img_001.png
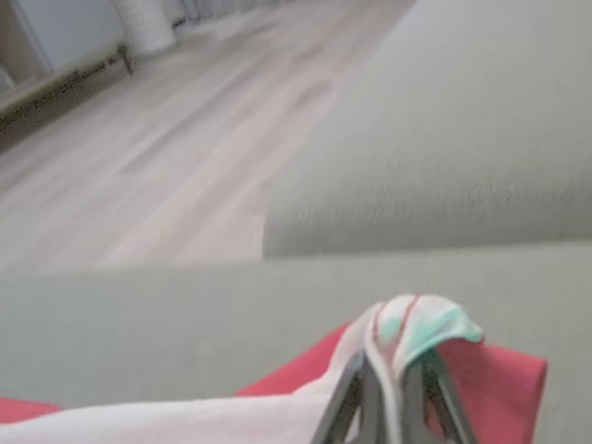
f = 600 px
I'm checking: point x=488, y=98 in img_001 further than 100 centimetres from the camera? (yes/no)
No.
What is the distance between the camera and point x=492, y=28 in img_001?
69.2 centimetres from the camera.
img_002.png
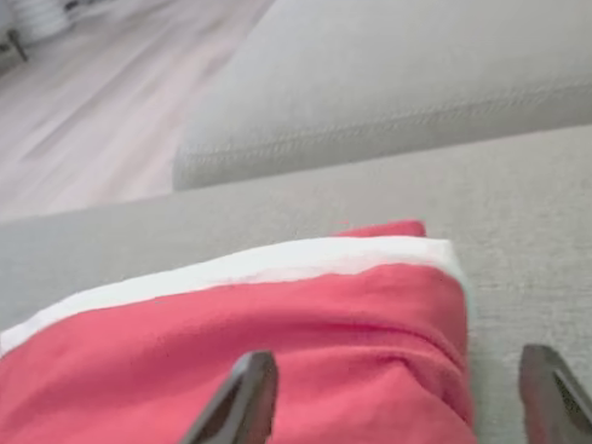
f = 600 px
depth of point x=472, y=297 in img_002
It's about 21.4 centimetres away.
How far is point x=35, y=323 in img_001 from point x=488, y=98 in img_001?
The distance is about 39.3 centimetres.
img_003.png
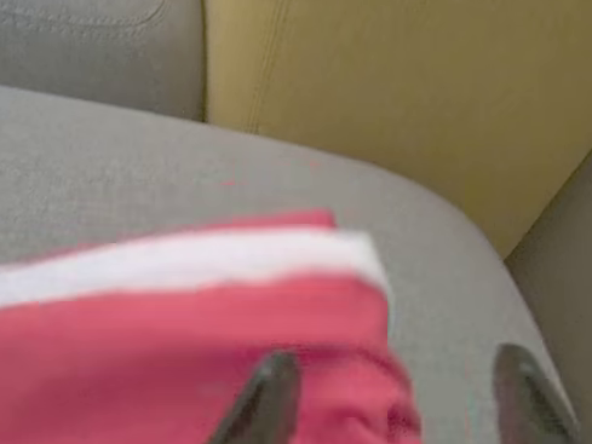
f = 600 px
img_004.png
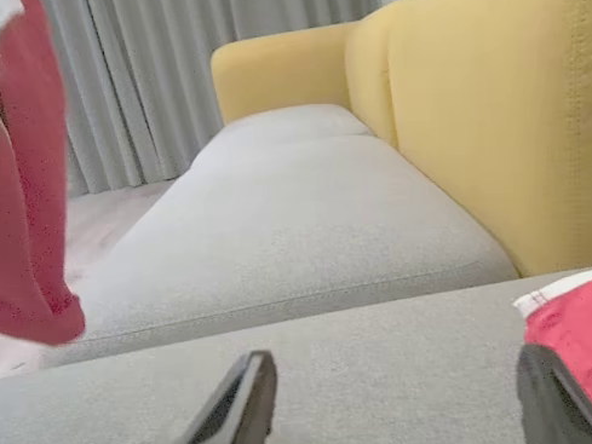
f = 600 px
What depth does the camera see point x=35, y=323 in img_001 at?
38.1 centimetres, roughly.
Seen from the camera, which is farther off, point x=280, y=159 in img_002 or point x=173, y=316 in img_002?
Point x=280, y=159 in img_002, by depth.
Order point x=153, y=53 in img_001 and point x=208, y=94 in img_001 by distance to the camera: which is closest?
Point x=208, y=94 in img_001, by the look of it.
